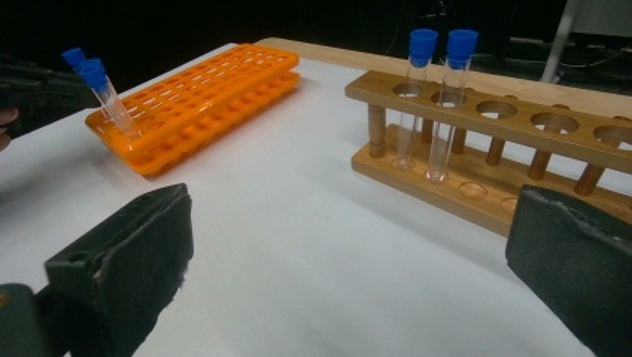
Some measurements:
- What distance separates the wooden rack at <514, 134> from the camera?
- 182mm.
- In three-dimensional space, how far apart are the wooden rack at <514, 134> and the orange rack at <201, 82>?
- 349mm.
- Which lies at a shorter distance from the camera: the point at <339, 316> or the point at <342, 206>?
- The point at <339, 316>.
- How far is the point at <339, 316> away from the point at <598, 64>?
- 1995mm.
